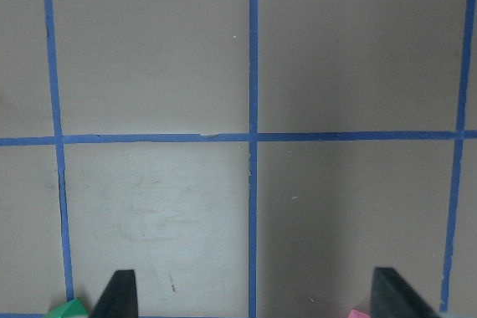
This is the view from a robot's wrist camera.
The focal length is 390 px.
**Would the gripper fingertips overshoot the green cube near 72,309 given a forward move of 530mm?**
Yes.

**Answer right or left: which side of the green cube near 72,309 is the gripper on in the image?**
right

